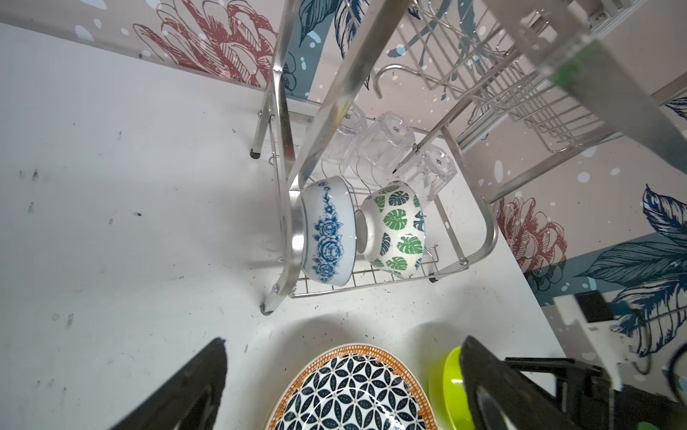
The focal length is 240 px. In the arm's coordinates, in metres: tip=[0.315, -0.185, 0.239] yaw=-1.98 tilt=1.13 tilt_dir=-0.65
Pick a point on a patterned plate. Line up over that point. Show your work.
Patterned plate: at (356, 390)
Where the gripper would land: (242, 374)
Offset right in the image ≈ 0.128 m
Offset up in the image ≈ -0.014 m
Image right, in the arm's axes = (cos(yaw), sin(yaw)) = (cos(-1.98), sin(-1.98)) = (-0.398, -0.917)
Image up, in the arm's axes = (-sin(yaw), cos(yaw)) = (0.917, -0.398)
Move = offset right × image right + offset up × image up = 0.128 × (-0.398, -0.917) + (-0.014) × (0.917, -0.398) = (-0.064, -0.112) m
Goal = tip + move = (0.315, -0.185) + (-0.064, -0.112) = (0.251, -0.297) m
Distance to move = √((-0.064)² + (-0.112)²) = 0.129 m
Lined up before moving (within 0.02 m)? 0.129 ≥ 0.02, so no
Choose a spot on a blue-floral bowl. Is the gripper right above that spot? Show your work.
Blue-floral bowl: at (325, 197)
Where the gripper would land: (242, 374)
Offset right in the image ≈ 0.026 m
Offset up in the image ≈ 0.132 m
Image right, in the arm's axes = (cos(yaw), sin(yaw)) = (cos(-1.98), sin(-1.98)) = (-0.398, -0.917)
Image up, in the arm's axes = (-sin(yaw), cos(yaw)) = (0.917, -0.398)
Move = offset right × image right + offset up × image up = 0.026 × (-0.398, -0.917) + 0.132 × (0.917, -0.398) = (0.111, -0.076) m
Goal = tip + move = (0.315, -0.185) + (0.111, -0.076) = (0.426, -0.261) m
Distance to move = √(0.111² + (-0.076)²) = 0.135 m
Lined up (within 0.02 m)? 0.135 ≥ 0.02, so no
